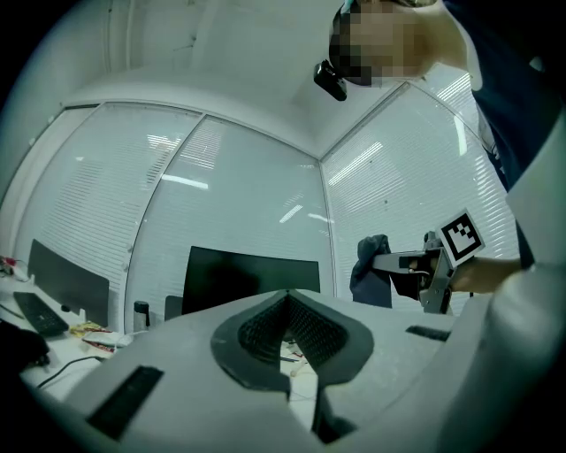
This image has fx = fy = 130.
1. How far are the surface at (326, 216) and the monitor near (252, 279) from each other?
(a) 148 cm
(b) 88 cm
(b) 88 cm
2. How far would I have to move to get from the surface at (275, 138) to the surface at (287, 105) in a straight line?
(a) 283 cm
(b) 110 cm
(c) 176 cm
(b) 110 cm
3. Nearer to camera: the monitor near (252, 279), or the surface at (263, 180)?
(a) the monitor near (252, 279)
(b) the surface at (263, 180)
(a) the monitor near (252, 279)
